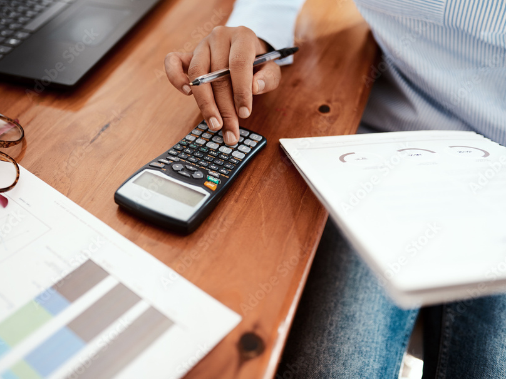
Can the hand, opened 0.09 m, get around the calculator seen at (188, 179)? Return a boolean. True
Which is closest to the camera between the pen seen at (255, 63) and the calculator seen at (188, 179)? The calculator.
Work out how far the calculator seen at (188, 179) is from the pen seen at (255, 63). About 17.7 cm.
